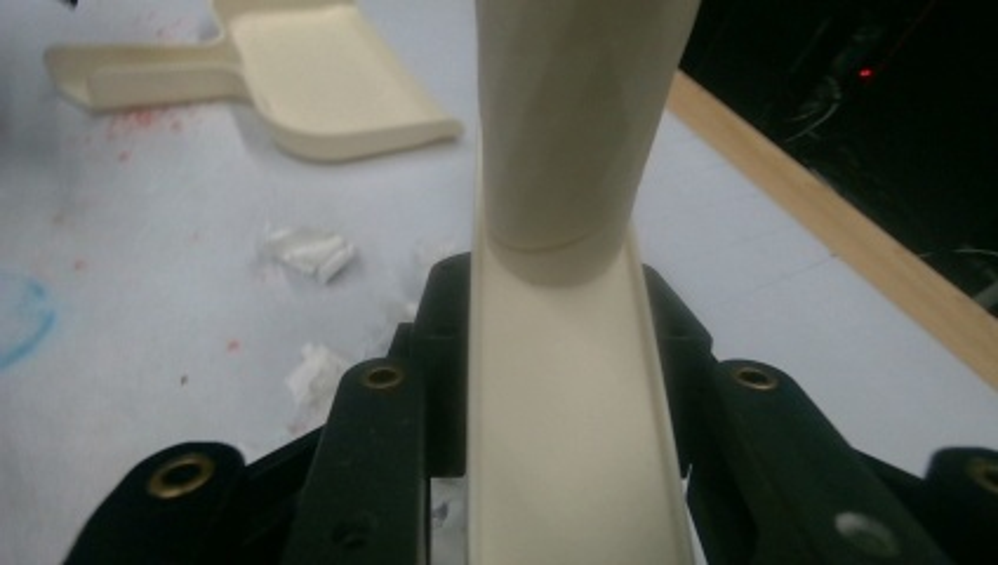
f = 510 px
(1) will need to grip the handle located at (109, 76), how wide is it
[cm] No need to be exact. Format: JSON
Solution: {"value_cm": 3}
(2) Please report the distance between the lens and the handle located at (109, 76). [cm] No need to be exact. Format: JSON
Solution: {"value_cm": 25}
